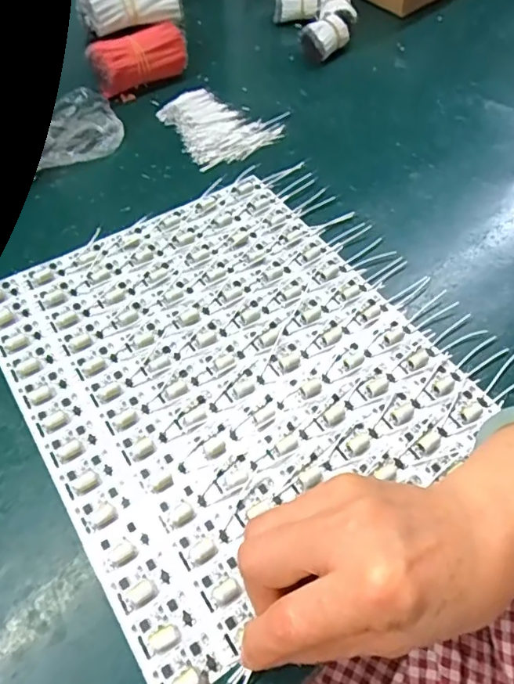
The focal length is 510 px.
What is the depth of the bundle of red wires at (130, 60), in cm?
50.0
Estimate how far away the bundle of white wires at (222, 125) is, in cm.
47.6
